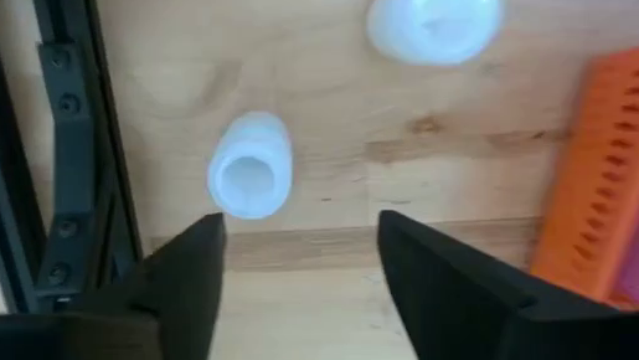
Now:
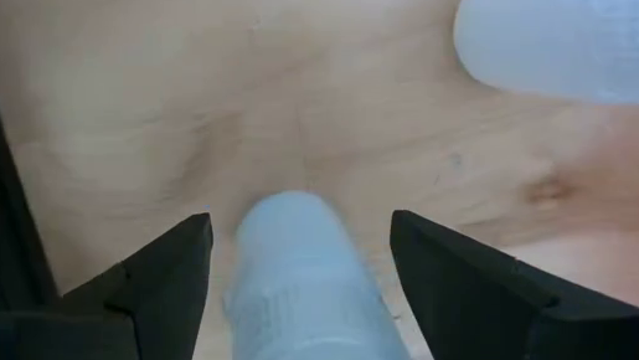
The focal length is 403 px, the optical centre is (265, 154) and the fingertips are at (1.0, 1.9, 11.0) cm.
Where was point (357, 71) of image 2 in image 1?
[310, 42]
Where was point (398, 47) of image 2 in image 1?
[334, 31]
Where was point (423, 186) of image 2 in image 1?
[345, 116]
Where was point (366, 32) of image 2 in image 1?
[316, 21]
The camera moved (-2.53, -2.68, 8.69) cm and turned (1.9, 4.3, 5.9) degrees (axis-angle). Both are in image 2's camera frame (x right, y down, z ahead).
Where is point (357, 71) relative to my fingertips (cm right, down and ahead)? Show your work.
In image 1: (310, 42)
Lens distortion: small
Without the rotation = (310, 42) rotated by (-1.9, -4.3, -5.9) degrees = (268, 54)
Shift in x = 268 - 357 = -89 px
Pixels from centre = 268 - 265 = 3 px
Depth = (focal length * move right - pixels from centre * move ahead) / shift = (403 * (-2.53) - 3 * 8.69) / (-89) = (-1019.59 - 26.07) / (-89) = -1045.66 / (-89) = 11.7 cm
Right of the camera = (x - centre x) * depth / focal length = (357 - 265) * 11.7 / 403 = 2.7 cm
Down from the camera = (y - centre y) * depth / focal length = (71 - 154) * 11.7 / 403 = -2.4 cm
From the fingertips = (right, down, depth) - fingertips = (2.7, -2.4, 11.7) - (1.0, 1.9, 11.0) = (1.7, -4.3, 0.7) cm
Is that point where the fingertips would close? no
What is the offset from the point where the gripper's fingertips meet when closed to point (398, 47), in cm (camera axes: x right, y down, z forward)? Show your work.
In image 1: (334, 31)
Lens distortion: small
Without the rotation = (334, 31) rotated by (-1.9, -4.3, -5.9) degrees = (291, 42)
Shift in x = 291 - 398 = -107 px
Pixels from centre = 291 - 265 = 26 px
Depth = (focal length * move right - pixels from centre * move ahead) / shift = (403 * (-2.53) - 26 * 8.69) / (-107) = (-1019.59 - 225.94) / (-107) = -1245.53 / (-107) = 11.6 cm
Right of the camera = (x - centre x) * depth / focal length = (398 - 265) * 11.6 / 403 = 3.8 cm
Down from the camera = (y - centre y) * depth / focal length = (47 - 154) * 11.6 / 403 = -3.1 cm
From the fingertips = (right, down, depth) - fingertips = (3.8, -3.1, 11.6) - (1.0, 1.9, 11.0) = (2.8, -5.0, 0.6) cm
Is that point where the fingertips would close? no
